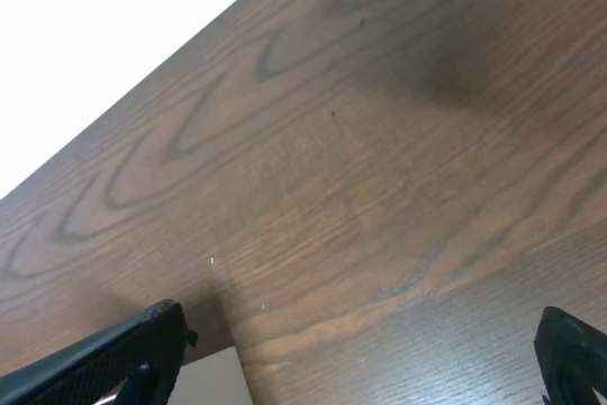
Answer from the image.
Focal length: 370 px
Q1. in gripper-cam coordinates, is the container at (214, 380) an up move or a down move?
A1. down

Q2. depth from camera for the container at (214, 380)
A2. about 0.300 m

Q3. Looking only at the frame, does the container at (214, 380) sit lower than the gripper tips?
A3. yes

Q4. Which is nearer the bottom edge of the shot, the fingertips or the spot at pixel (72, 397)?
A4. the spot at pixel (72, 397)

